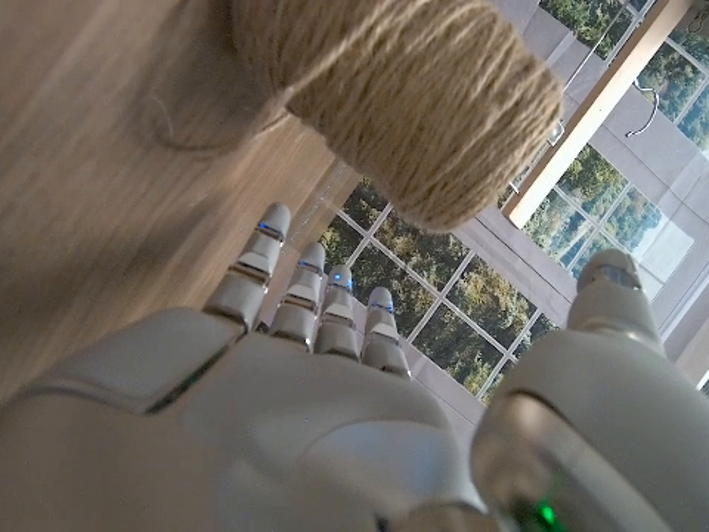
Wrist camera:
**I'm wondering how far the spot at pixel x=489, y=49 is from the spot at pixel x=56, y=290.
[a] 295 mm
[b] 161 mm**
b

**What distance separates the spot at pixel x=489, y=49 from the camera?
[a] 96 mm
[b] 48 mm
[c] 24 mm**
a

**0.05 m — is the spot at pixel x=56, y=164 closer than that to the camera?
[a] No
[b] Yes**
a

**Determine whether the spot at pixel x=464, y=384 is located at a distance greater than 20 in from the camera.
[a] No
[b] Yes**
b

